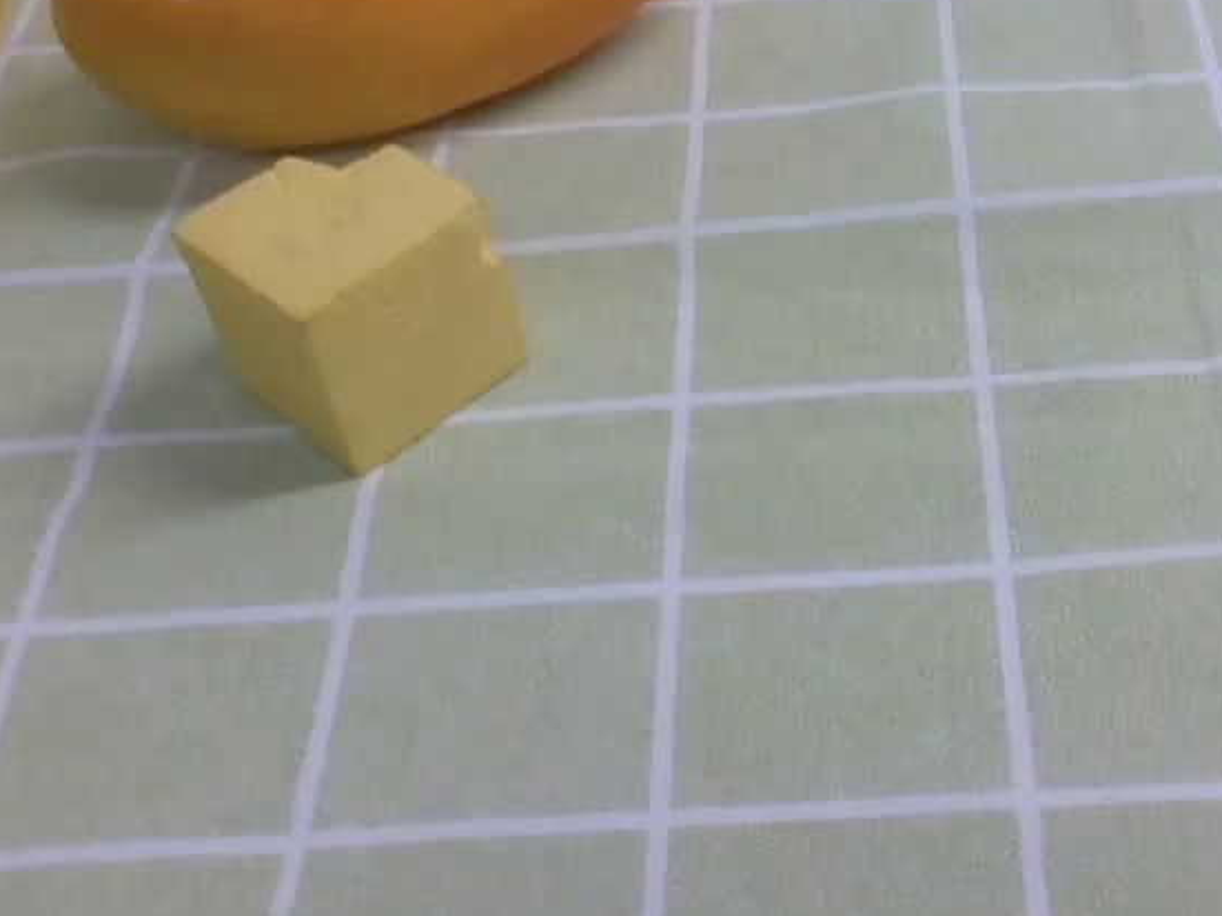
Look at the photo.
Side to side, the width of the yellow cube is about 1.9 in.
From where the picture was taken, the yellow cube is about 12.0 in away.
